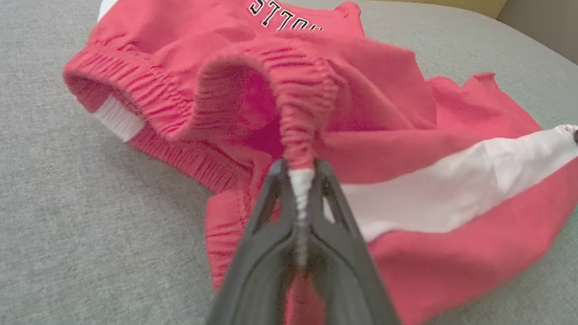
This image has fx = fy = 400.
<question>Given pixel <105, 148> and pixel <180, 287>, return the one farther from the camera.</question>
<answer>Pixel <105, 148></answer>
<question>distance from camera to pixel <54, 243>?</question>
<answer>14.9 cm</answer>
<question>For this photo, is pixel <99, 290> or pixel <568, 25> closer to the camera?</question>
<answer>Pixel <99, 290></answer>
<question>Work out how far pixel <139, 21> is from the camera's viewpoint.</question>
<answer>17.9 cm</answer>
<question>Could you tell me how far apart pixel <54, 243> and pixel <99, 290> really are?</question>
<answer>2.6 cm</answer>
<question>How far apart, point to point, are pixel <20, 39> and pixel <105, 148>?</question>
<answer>11.3 cm</answer>
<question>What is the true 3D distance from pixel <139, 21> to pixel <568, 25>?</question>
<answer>87.8 cm</answer>
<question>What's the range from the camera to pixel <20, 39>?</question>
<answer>23.7 cm</answer>
